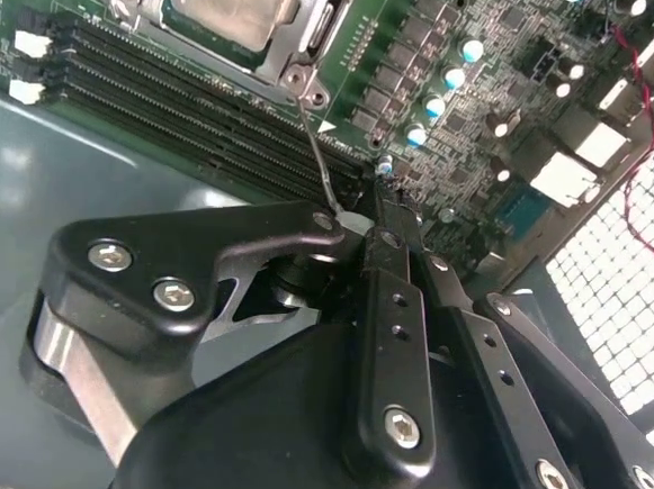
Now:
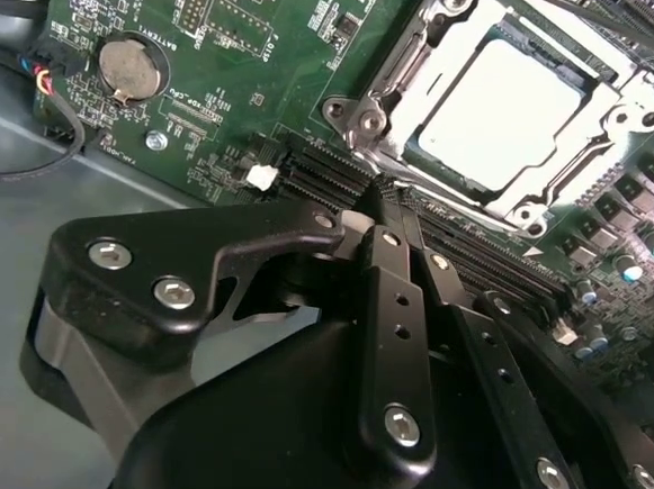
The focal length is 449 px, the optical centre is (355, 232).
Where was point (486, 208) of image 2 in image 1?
[258, 74]
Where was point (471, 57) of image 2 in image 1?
out of view
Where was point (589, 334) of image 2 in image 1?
hidden
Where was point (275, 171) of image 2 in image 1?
[47, 40]
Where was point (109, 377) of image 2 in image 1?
on the gripper
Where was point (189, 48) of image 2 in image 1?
out of view
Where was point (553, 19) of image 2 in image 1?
out of view
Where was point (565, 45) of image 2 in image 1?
out of view
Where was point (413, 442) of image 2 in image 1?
on the gripper
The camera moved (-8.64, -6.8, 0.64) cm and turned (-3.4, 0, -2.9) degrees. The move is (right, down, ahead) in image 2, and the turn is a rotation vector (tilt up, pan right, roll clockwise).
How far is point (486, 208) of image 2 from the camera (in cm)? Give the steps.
Match in image 1: (258, 74)
Lens distortion: small
Corrected for the turn = (258, 74) rotated by (3.4, 0, 2.9) degrees = (265, 39)
Parallax in x = 265 - 486 = -221 px
Pixels from centre = 265 - 355 = -90 px
Depth = (focal length * move right - pixels from centre * move ahead) / parallax = (449 * (-8.64) - (-90) * 0.64) / (-221) = (-3879.36 - (-57.6)) / (-221) = -3821.76 / (-221) = 17.3 cm
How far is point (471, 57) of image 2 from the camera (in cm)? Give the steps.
Match in image 1: out of view, so can't triangulate
Depth: about 13.9 cm
